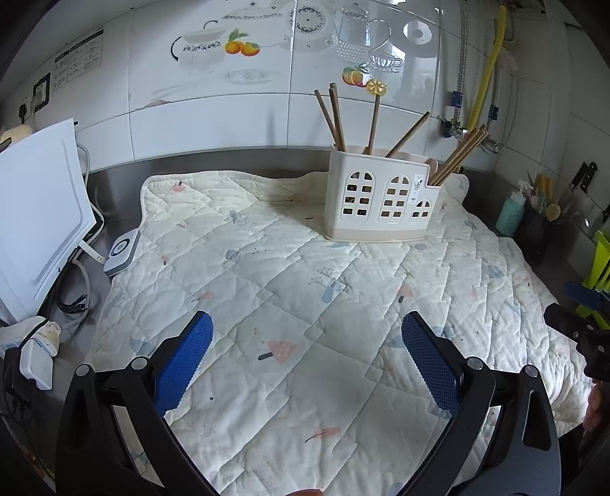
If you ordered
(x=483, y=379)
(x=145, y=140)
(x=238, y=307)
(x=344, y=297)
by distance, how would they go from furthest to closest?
(x=145, y=140) > (x=344, y=297) > (x=238, y=307) > (x=483, y=379)

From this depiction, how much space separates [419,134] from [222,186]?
17.70 inches

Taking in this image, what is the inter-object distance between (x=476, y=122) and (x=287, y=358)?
663mm

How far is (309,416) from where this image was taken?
15.9 centimetres

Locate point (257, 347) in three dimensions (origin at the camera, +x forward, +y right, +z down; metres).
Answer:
(0.211, -0.049, 0.098)

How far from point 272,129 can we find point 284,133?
26 millimetres

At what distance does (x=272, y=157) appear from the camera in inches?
16.47

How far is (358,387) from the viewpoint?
0.18 meters

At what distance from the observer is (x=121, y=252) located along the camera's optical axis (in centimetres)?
28.3

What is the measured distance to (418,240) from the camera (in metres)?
0.39

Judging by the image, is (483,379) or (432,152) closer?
(483,379)

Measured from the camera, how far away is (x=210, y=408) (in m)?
0.15

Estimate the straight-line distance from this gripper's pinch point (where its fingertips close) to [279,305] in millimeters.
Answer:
134

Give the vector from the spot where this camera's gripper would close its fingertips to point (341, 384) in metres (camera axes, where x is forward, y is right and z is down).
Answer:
(0.055, 0.031, 0.090)

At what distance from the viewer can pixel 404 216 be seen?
1.184ft

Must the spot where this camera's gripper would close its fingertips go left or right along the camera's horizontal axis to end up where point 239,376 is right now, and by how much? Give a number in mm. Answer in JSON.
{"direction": "left", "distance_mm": 61}

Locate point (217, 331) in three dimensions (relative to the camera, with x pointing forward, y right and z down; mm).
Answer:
(220, -93, 88)

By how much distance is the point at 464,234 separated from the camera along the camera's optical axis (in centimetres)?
42.9

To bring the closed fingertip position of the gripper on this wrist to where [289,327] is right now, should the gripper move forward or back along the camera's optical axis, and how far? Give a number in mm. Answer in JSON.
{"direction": "forward", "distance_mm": 104}

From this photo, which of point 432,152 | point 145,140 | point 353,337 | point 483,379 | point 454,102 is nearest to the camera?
point 483,379

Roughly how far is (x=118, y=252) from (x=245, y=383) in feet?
0.94

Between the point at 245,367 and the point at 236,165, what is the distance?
0.35 m

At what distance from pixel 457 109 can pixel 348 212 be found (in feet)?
1.30

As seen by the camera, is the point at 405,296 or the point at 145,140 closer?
the point at 405,296

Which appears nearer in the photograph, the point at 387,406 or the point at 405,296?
the point at 387,406

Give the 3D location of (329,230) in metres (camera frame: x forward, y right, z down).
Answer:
(0.374, 0.035, -0.026)

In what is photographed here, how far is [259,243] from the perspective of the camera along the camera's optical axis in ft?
1.15
